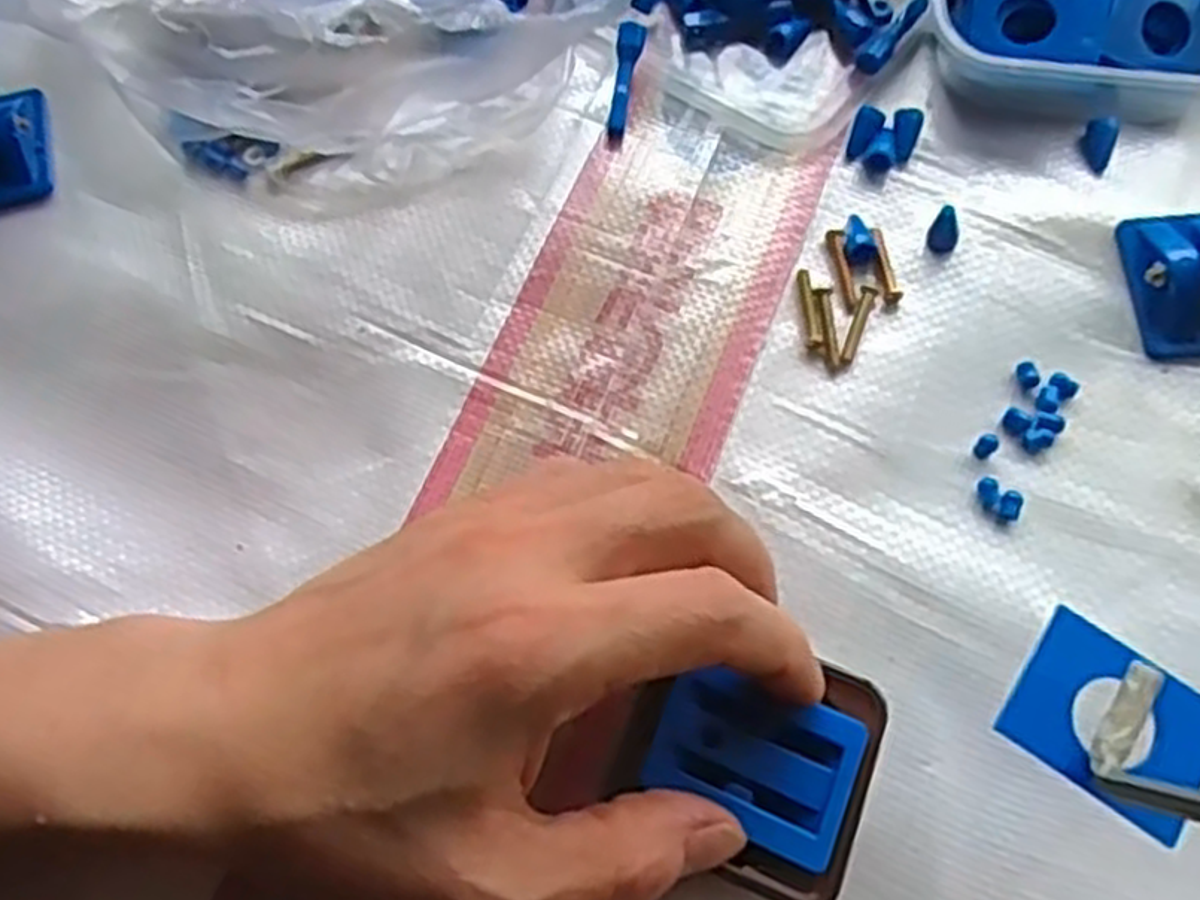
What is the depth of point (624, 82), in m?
0.363
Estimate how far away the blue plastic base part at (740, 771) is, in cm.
25.1
